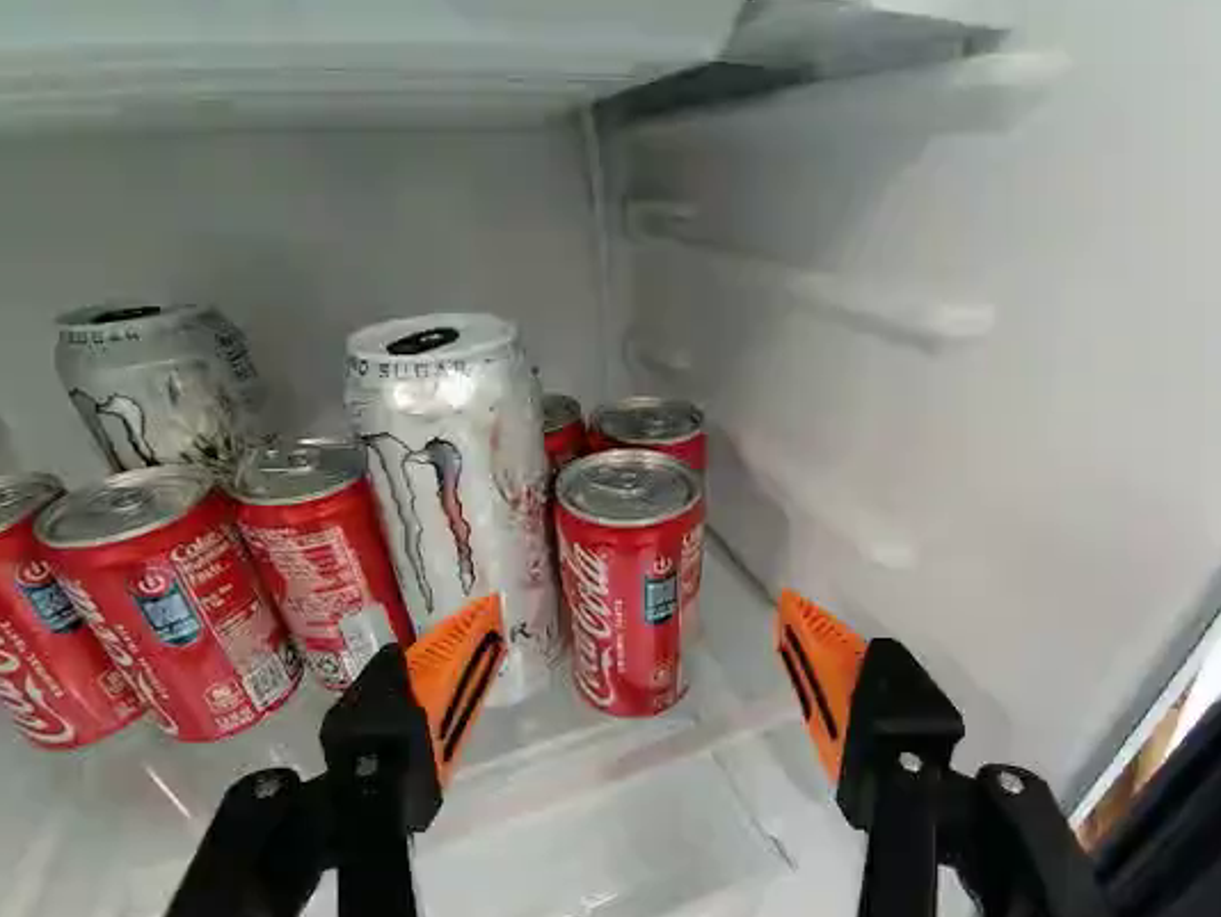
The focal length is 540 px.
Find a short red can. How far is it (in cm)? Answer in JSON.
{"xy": [629, 504], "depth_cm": 19.5}
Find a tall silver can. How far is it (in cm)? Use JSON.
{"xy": [442, 396], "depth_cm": 17.0}
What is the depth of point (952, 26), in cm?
13.2
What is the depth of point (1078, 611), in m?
0.150
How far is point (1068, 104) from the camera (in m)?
0.124
